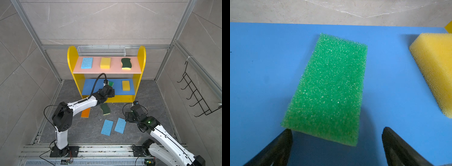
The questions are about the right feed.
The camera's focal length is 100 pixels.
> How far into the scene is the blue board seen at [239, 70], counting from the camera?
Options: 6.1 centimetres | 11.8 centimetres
11.8 centimetres
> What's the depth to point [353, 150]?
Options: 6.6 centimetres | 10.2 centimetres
10.2 centimetres
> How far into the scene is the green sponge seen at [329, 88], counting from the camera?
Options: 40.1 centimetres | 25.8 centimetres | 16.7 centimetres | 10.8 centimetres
10.8 centimetres
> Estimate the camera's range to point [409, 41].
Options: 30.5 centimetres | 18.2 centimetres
18.2 centimetres
